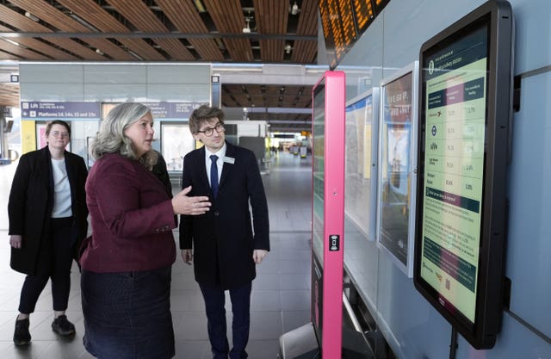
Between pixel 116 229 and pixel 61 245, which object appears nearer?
pixel 116 229

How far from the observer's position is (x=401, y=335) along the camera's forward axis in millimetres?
2545

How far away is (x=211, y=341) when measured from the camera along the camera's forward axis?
2.88 meters

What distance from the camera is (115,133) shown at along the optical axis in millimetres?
1945

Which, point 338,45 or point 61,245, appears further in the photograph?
point 338,45

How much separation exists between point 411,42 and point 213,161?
138 centimetres

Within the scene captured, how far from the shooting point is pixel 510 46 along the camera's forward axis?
1.13 metres

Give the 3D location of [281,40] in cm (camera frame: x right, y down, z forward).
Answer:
(12, -290, 871)

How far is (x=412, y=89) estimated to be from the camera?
79.6 inches

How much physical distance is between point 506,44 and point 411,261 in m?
1.23

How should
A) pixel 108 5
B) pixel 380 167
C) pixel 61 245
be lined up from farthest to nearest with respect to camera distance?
pixel 108 5, pixel 61 245, pixel 380 167

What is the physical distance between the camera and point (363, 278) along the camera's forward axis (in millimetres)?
3617

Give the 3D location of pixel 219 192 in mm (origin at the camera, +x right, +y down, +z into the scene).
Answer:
(-356, 83, 2664)

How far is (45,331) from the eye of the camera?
359cm

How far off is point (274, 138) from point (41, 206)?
65313mm

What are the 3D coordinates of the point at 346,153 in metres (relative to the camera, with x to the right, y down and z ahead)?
(0.60, -0.22, 3.54)

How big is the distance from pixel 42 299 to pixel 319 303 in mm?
3503

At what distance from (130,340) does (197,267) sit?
87 cm

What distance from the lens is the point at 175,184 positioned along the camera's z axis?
12281 mm

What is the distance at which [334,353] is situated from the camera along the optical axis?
2.10m

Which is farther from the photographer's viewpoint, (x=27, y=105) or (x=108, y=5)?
(x=27, y=105)

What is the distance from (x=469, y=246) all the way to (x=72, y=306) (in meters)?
4.03

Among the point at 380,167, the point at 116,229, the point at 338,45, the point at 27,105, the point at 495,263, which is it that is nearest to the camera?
the point at 495,263
